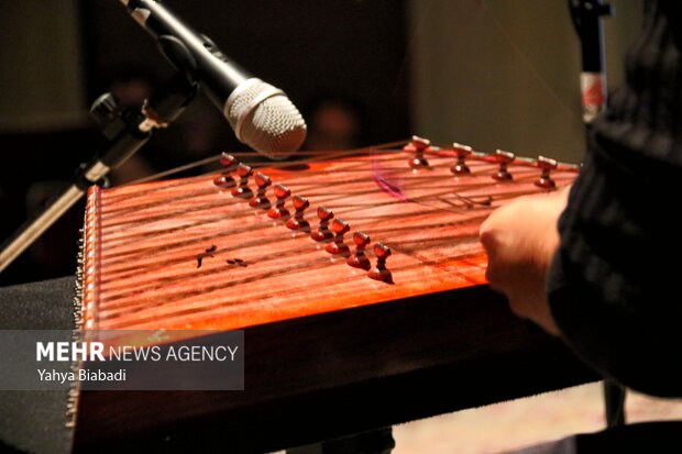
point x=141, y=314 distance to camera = 1.4 m
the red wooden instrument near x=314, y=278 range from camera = 1.5 m
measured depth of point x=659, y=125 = 1.2 m
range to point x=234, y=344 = 1.4 m
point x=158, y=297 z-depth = 1.5 m
